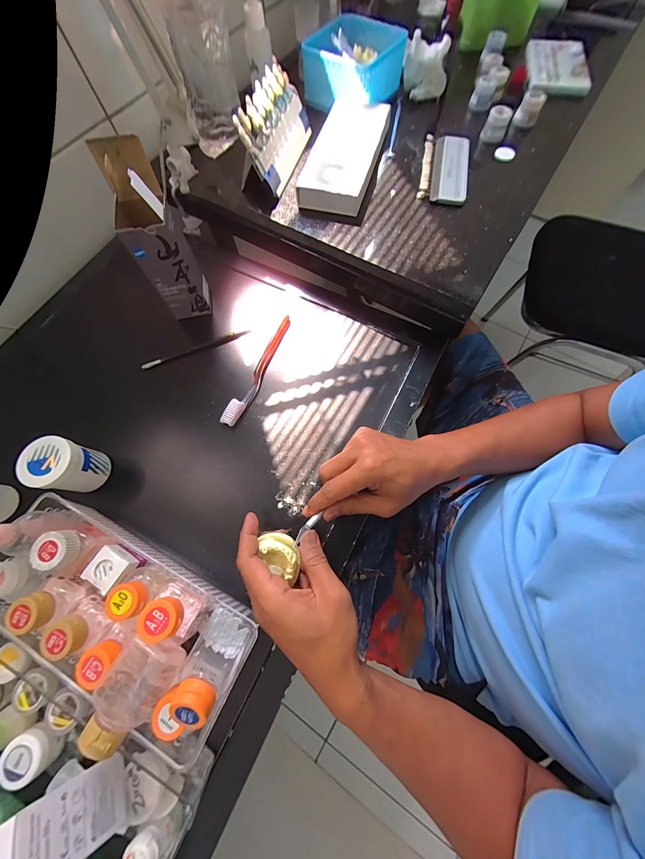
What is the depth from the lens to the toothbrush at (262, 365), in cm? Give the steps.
Edges: (290, 321), (222, 424)
True size across the line of sight ≈ 17.9 cm
Size in pixels = √((290 − 222)² + (424 − 321)²) = 123 px
Focal length ≈ 280 px
Depth = focal length × true size ÷ size in pixels = 280 × 17.9 ÷ 123 = 40.7 cm
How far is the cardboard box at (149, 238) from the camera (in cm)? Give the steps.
Edges: (110, 136), (186, 318)
True size across the line of sight ≈ 25.8 cm
Size in pixels = √((186 − 110)² + (318 − 136)²) = 197 px
Depth = focal length × true size ÷ size in pixels = 280 × 25.8 ÷ 197 = 36.7 cm
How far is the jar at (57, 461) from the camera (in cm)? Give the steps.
Edges: (16, 460), (111, 468)
True size across the line of sight ≈ 11.2 cm
Size in pixels = √((111 − 16)² + (468 − 460)²) = 95 px
Depth = focal length × true size ÷ size in pixels = 280 × 11.2 ÷ 95 = 33.0 cm
